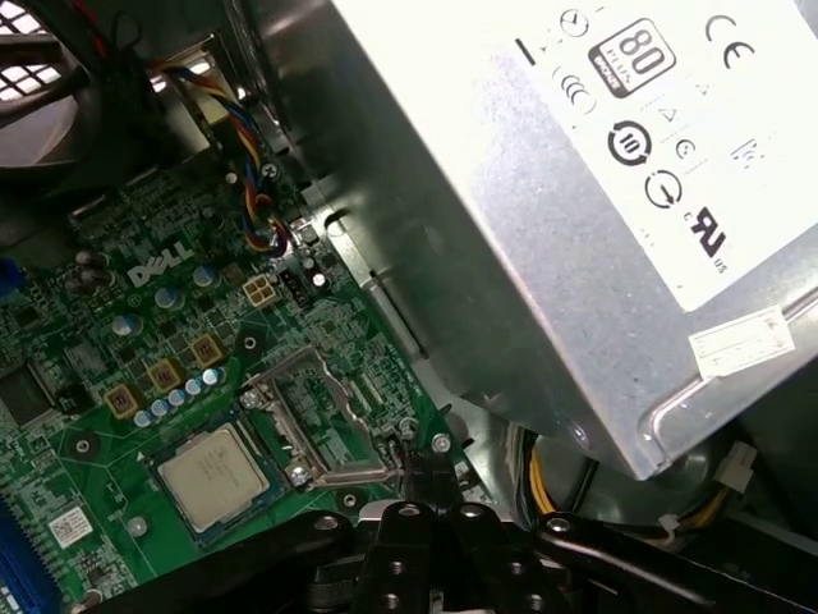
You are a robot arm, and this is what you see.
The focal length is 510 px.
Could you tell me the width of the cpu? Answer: 3.2 centimetres
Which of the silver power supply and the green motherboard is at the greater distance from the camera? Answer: the green motherboard
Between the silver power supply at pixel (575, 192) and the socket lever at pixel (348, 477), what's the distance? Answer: 16.4 centimetres
